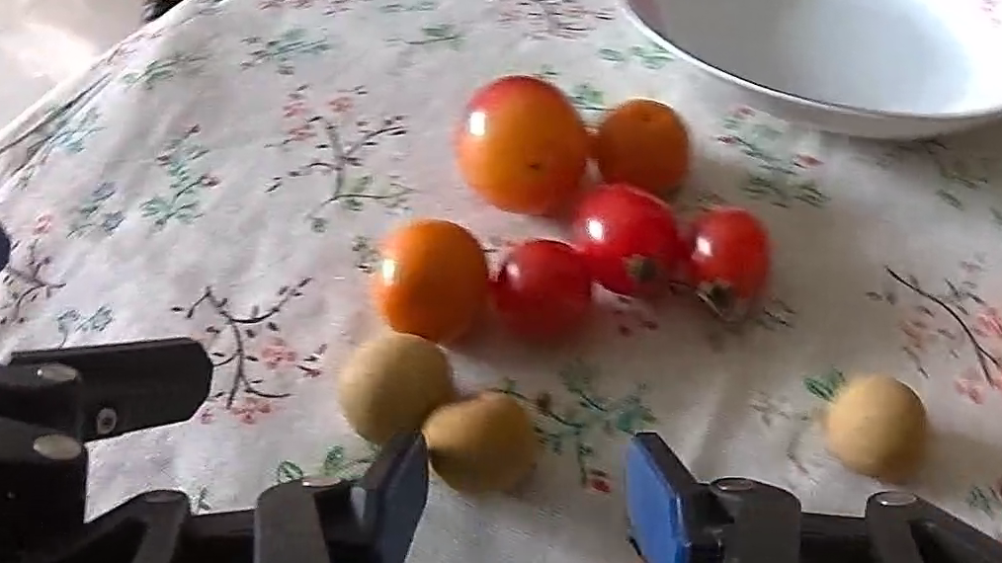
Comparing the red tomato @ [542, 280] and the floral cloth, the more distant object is the floral cloth.
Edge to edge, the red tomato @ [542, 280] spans 2.7 cm.
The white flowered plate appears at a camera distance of 29.4 cm.
